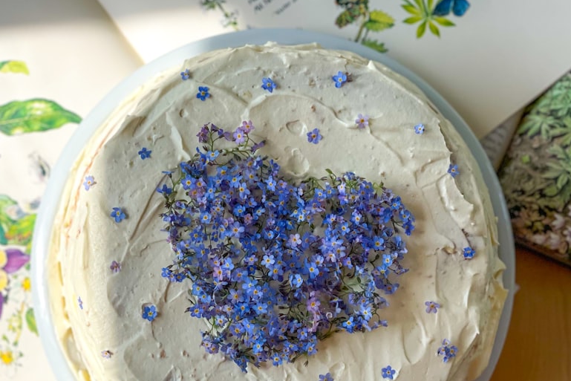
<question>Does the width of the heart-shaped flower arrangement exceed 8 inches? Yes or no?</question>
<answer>no</answer>
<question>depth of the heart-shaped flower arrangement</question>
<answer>19.0 inches</answer>
